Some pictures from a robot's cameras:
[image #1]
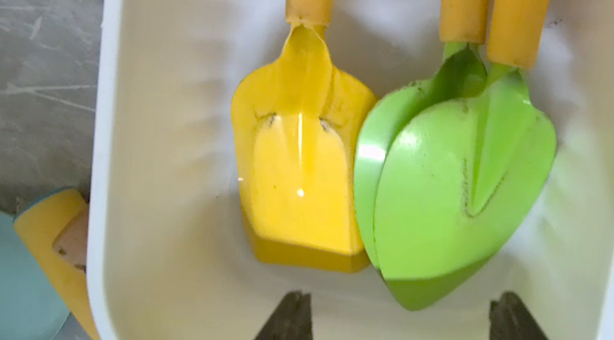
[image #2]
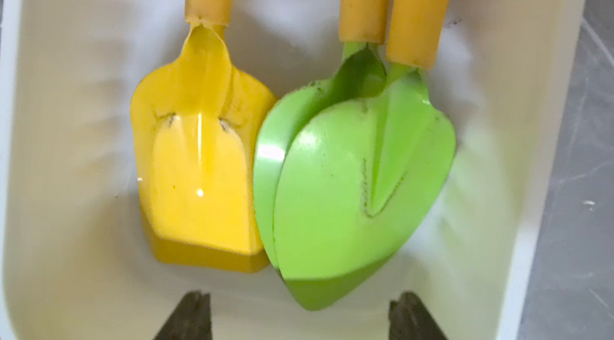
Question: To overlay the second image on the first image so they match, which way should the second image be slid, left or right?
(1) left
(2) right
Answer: (2)

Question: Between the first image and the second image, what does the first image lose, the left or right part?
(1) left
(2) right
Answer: (2)

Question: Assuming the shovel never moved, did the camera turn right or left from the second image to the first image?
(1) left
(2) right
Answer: (1)

